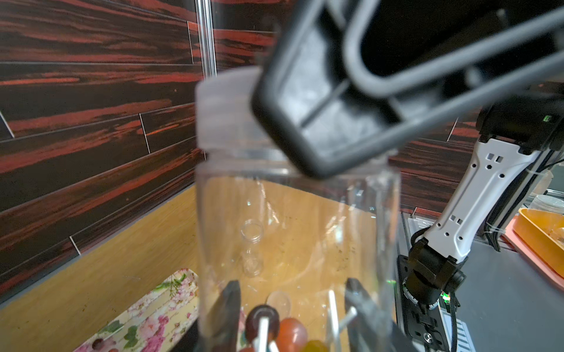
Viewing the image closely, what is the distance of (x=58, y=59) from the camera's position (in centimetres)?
37.5

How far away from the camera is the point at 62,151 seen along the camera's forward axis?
40.7cm

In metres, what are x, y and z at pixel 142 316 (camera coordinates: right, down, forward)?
(-0.271, 0.238, 0.362)

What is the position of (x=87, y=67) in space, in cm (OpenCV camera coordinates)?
(-42.6, -21.8, 41.5)

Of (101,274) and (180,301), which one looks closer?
(180,301)

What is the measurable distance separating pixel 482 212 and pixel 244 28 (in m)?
0.74

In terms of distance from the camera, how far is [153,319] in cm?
36.1

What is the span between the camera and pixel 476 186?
309 millimetres

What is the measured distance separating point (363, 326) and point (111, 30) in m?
0.67

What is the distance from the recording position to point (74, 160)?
1.401ft

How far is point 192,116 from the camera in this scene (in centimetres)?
70.4

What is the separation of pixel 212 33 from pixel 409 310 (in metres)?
0.91

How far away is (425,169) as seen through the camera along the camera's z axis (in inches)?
24.47

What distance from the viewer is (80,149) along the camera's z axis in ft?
1.42

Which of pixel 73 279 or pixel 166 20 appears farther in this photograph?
pixel 166 20

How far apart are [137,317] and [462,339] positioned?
607 millimetres

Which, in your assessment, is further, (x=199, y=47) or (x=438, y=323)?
(x=199, y=47)

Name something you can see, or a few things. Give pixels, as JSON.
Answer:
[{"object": "clear jar", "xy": [293, 228]}]
